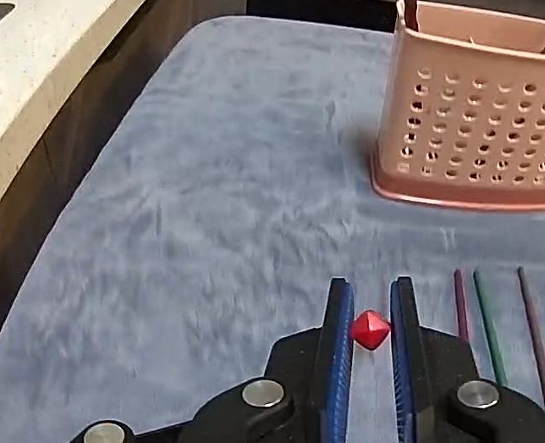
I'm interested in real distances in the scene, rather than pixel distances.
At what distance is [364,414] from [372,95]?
1.076 feet

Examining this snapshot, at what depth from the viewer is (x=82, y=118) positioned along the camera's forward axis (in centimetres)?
50.5

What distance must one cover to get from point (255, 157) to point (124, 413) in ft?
0.783

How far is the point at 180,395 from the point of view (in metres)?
0.294

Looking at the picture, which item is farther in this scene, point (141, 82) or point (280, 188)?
point (141, 82)

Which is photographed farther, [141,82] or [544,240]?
[141,82]

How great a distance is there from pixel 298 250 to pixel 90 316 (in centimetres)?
15.2

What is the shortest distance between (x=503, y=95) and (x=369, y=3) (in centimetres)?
56.2

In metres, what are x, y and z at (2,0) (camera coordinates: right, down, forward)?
(-0.307, -0.224, 0.478)

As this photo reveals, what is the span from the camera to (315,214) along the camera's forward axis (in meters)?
0.393

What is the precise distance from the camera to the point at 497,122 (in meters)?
0.341

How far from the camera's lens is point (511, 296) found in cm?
34.2

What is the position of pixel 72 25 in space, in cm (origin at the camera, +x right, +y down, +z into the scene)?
(-19.6, -17.5, 44.3)

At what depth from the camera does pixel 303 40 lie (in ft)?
1.897

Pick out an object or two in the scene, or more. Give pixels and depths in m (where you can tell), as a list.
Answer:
- bright red chopstick [370, 329]
- pink perforated utensil holder [492, 107]: 0.332 m
- blue-grey cloth [217, 201]: 0.401 m

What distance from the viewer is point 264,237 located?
0.379m

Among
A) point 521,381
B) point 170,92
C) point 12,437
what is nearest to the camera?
point 12,437

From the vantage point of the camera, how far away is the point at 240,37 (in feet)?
1.891
